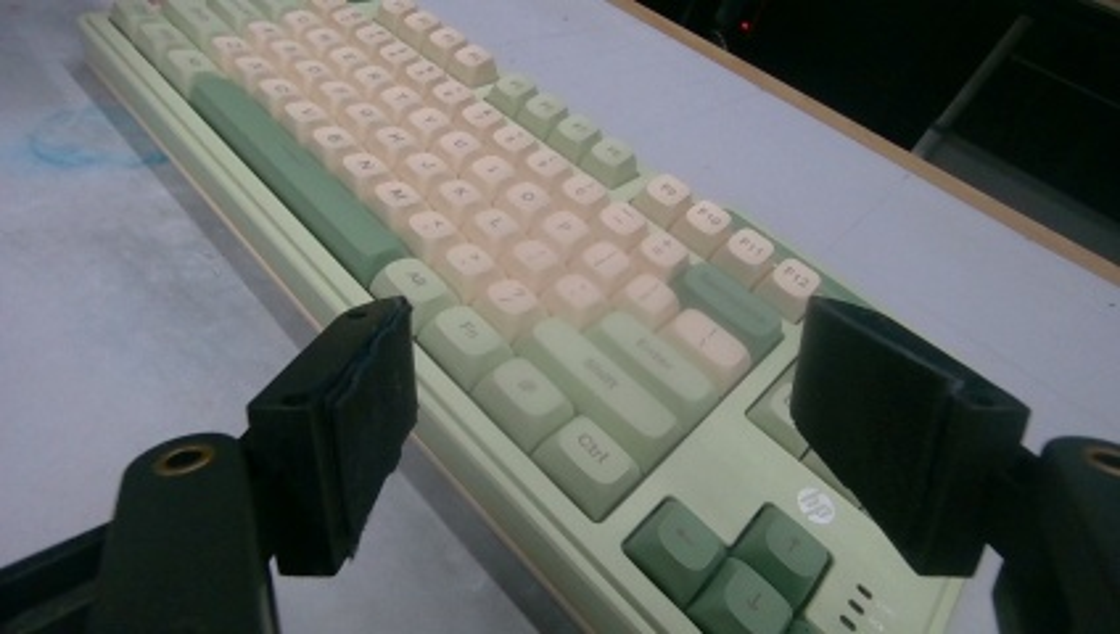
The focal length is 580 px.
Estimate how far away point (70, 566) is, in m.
0.060
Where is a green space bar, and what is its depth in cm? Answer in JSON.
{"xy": [336, 217], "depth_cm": 17.7}
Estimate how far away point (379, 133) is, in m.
0.210
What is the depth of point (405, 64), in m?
0.247
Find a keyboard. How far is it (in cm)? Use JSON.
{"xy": [405, 175], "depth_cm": 20.2}
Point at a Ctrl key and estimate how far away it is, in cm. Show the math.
Pixel: (590, 466)
Endpoints: (557, 434), (620, 497)
Apparent size = sqrt((620 - 557)**2 + (497 - 434)**2) = 89 px
Real size ~ 2.1 cm
Depth = focal length * real size / apparent size = 580 * 2.1 / 89 = 13.7 cm
